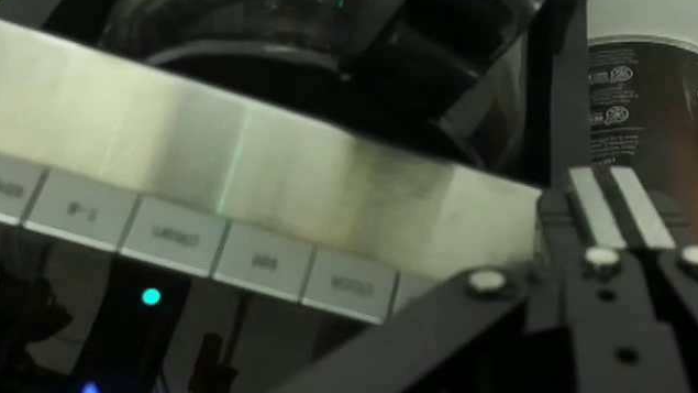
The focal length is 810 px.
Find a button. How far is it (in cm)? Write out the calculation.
Location: (174, 233)
Opposite edges: (131, 224), (217, 249)
Span in pixels = √((217 − 131)² + (249 − 224)²) = 90 px
Actual span ≈ 1.6 cm
Distance from the camera = focal length × actual span / span in pixels = 810 × 1.6 / 90 = 14.4 cm
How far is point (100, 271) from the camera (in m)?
0.147
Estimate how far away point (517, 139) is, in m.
0.266
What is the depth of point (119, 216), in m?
0.149
